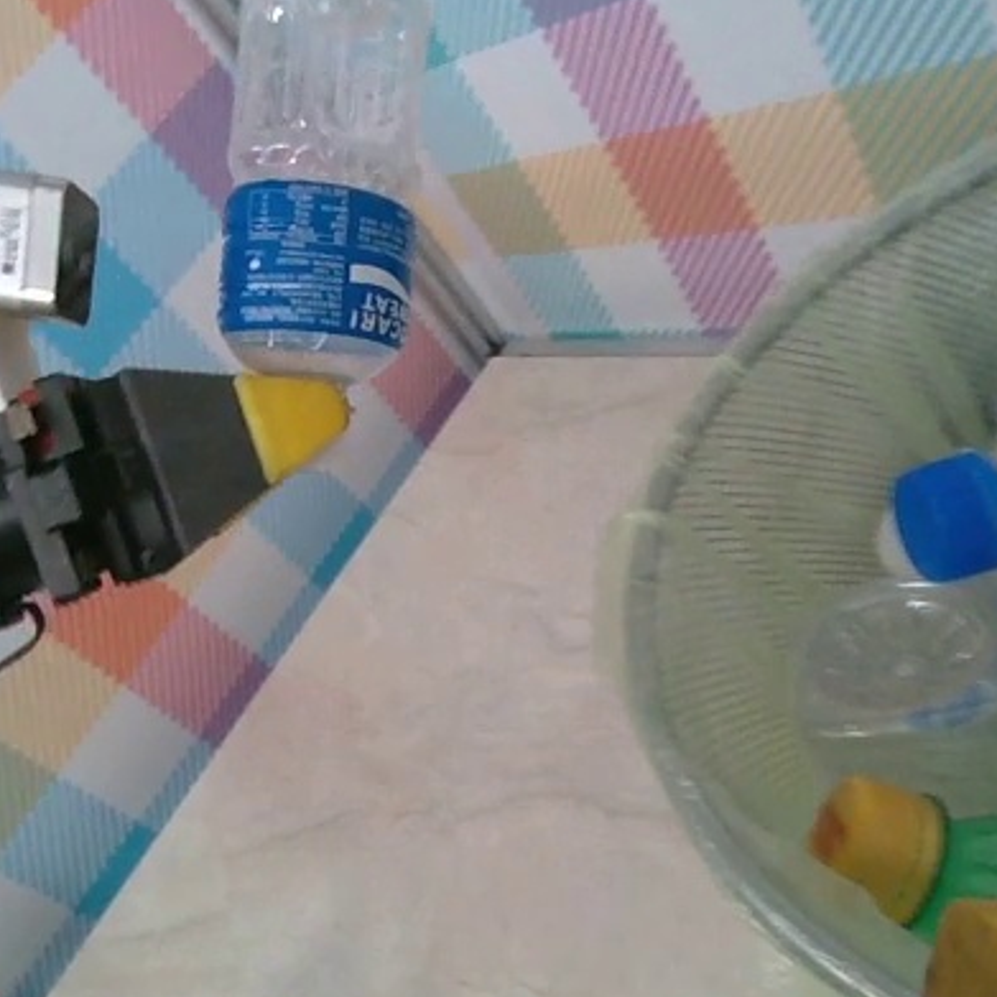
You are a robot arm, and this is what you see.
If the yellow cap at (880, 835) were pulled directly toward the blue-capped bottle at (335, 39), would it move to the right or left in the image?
left
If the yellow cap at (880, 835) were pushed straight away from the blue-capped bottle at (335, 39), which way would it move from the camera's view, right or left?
right
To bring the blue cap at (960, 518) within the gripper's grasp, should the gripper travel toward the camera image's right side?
yes
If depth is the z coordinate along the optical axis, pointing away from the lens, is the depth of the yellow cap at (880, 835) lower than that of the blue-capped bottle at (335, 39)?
yes
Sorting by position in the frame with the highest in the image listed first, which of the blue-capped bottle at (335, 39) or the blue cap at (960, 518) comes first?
the blue-capped bottle
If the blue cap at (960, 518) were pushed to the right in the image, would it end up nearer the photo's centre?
no
